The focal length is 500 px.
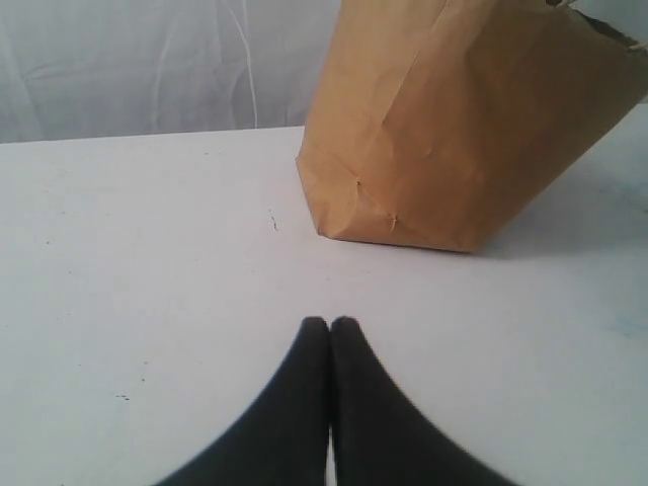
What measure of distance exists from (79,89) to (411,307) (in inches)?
22.42

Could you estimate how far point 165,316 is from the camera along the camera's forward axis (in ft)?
1.23

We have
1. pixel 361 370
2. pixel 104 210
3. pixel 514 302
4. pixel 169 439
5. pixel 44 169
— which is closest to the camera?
pixel 361 370

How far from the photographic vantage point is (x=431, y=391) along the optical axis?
1.058 feet

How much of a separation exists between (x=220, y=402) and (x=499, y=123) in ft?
0.92

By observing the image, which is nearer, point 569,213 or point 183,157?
point 569,213

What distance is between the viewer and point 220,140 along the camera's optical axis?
69.3cm

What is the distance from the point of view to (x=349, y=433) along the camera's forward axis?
0.236 feet

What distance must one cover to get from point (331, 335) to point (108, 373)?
272 millimetres

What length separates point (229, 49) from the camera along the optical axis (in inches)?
28.49

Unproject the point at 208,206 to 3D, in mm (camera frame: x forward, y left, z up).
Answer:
(527, 121, 15)

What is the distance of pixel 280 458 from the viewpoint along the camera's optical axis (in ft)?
0.21

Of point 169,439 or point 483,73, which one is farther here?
point 483,73

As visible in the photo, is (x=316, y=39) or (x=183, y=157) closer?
(x=183, y=157)

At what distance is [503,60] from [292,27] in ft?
1.47

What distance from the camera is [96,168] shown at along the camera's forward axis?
0.59 metres

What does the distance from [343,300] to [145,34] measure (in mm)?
499

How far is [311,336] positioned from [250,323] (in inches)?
10.88

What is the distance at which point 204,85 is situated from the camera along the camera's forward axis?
741 millimetres

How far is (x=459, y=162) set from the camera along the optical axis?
402 mm

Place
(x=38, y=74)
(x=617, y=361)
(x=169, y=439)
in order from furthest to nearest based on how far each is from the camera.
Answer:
(x=38, y=74) > (x=617, y=361) > (x=169, y=439)

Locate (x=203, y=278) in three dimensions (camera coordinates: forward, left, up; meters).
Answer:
(0.416, 0.100, -0.049)

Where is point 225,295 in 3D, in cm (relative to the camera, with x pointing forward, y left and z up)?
(39.9, 7.8, -6.0)
